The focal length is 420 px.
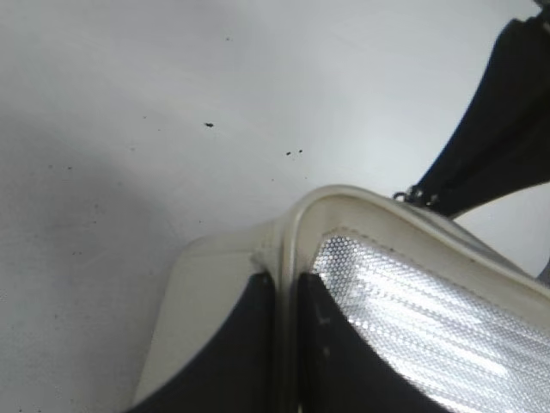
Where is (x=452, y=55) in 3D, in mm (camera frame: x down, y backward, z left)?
(-112, -349, -145)

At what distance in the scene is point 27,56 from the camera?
0.735ft

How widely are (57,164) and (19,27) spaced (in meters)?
0.076

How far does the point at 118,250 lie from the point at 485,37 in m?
0.344

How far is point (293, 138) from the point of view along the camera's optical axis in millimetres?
278

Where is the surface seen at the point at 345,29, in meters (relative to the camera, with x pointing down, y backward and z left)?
(-0.118, -0.309, -0.051)

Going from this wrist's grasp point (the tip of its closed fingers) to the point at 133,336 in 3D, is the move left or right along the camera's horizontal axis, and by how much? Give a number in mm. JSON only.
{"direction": "left", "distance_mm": 77}

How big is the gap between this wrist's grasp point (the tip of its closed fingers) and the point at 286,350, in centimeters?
1.9

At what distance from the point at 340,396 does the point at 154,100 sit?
0.216 m

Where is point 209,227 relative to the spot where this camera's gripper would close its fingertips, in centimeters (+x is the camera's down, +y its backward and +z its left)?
(-1.5, -12.8, 4.1)

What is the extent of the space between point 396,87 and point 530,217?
0.161 meters

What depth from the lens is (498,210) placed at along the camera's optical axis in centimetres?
34.2

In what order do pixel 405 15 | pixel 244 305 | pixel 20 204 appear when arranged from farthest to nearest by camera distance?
1. pixel 405 15
2. pixel 20 204
3. pixel 244 305

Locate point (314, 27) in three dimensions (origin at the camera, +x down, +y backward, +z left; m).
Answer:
(-0.116, -0.299, -0.027)

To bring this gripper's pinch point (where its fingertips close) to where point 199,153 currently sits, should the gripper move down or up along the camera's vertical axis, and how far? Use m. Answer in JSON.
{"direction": "up", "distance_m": 0.059}

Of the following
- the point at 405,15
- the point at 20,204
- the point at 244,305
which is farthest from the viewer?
the point at 405,15

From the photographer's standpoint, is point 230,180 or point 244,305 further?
point 230,180

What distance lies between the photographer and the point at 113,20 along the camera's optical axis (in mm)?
245

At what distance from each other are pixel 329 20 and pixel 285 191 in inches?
5.18

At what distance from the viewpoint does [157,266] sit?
233 mm

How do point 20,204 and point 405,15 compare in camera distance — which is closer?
point 20,204

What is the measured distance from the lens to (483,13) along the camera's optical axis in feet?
1.221

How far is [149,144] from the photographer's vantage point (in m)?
0.242

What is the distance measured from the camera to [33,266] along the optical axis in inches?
8.30

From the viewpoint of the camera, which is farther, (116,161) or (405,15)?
(405,15)

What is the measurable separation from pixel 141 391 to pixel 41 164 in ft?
0.414

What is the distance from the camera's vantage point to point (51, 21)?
232 mm
